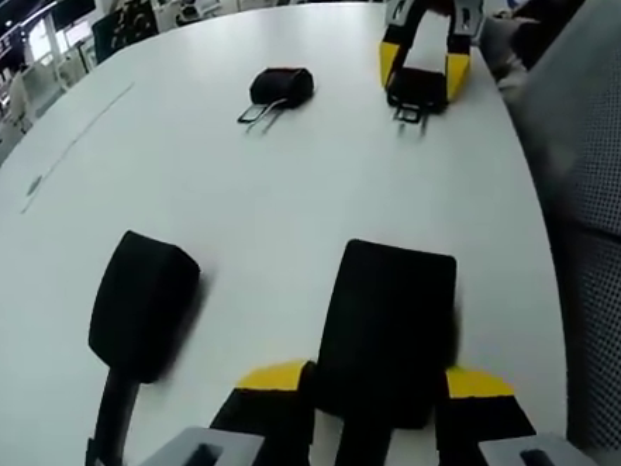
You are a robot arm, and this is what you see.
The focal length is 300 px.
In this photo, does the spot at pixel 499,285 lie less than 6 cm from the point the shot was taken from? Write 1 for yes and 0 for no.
0
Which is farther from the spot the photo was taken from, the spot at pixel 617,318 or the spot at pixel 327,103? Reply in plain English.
Looking at the spot at pixel 617,318 and the spot at pixel 327,103, the one further back is the spot at pixel 327,103.
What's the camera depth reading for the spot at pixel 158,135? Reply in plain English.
Relative to the camera, the spot at pixel 158,135 sits at a depth of 27.0 cm.
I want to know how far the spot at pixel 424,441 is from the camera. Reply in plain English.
The depth of the spot at pixel 424,441 is 9.8 cm.
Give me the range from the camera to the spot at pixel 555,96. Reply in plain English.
The spot at pixel 555,96 sits 17.0 cm from the camera.
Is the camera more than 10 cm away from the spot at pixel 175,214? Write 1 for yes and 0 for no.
1
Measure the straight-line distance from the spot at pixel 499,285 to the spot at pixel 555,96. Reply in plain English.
The distance of the spot at pixel 499,285 from the spot at pixel 555,96 is about 18.5 cm.
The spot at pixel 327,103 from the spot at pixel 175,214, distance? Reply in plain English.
The distance of the spot at pixel 327,103 from the spot at pixel 175,214 is about 16.1 cm.
